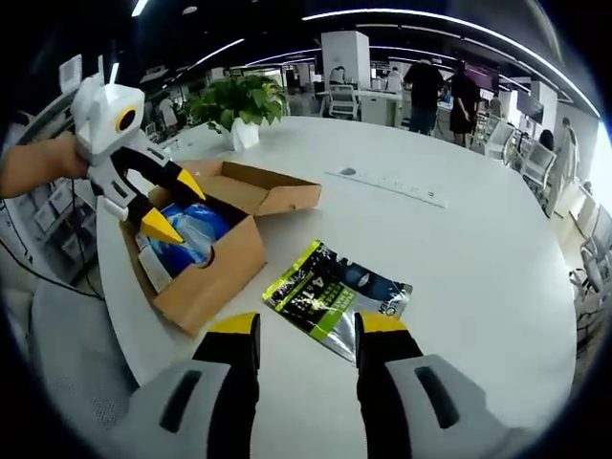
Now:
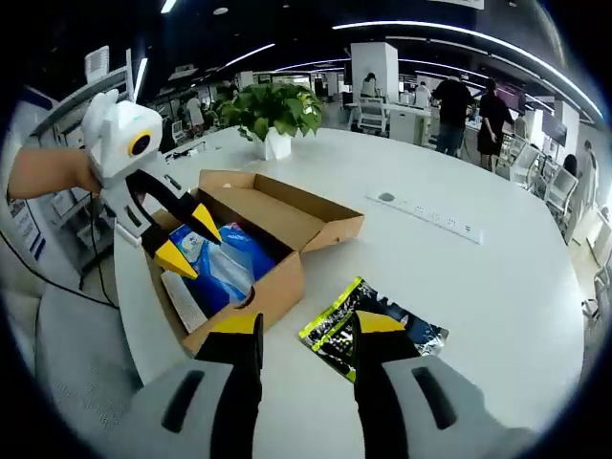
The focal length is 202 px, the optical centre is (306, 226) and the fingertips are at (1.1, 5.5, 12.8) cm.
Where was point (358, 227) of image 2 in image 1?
[315, 197]
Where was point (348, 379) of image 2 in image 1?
[313, 338]
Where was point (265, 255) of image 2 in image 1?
[225, 224]
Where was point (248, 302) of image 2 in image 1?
[209, 263]
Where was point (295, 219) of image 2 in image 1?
[256, 195]
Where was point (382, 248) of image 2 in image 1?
[341, 215]
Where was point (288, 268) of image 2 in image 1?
[244, 231]
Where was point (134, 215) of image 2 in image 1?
[120, 188]
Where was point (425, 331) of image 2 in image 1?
[388, 288]
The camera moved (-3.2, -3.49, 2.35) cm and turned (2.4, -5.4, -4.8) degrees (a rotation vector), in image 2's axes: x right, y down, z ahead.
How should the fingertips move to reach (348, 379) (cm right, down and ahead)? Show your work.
Same point in image 1: (313, 338)
Lens distortion: too large to triangulate
Depth: about 17.1 cm
Right of the camera: about 4.7 cm
Down from the camera: about 16.9 cm
Offset = (right, down, depth) - fingertips = (4.7, 16.9, 17.1) - (1.1, 5.5, 12.8) = (3.6, 11.4, 4.3) cm
Between the fingers? no
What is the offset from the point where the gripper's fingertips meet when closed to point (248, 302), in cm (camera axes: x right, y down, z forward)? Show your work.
Same point in image 1: (209, 263)
Lens distortion: too large to triangulate
Depth: about 18.2 cm
Right of the camera: about -5.7 cm
Down from the camera: about 7.5 cm
Offset = (right, down, depth) - fingertips = (-5.7, 7.5, 18.2) - (1.1, 5.5, 12.8) = (-6.8, 2.0, 5.4) cm
Between the fingers? no
